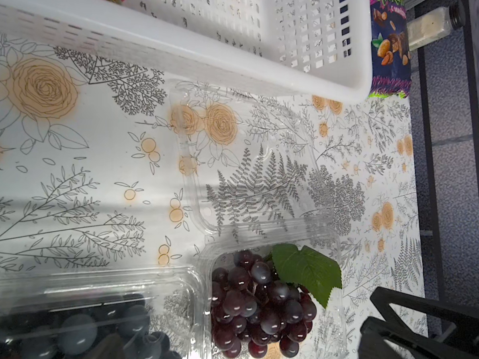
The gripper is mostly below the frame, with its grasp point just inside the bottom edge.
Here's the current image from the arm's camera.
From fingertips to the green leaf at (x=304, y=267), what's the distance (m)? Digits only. 0.172
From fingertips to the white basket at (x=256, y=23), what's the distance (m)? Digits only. 0.315
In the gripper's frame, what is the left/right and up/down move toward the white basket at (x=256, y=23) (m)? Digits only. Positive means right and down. 0.022, -0.109
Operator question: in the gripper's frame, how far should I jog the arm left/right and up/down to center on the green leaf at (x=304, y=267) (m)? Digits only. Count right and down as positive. 0.063, 0.087
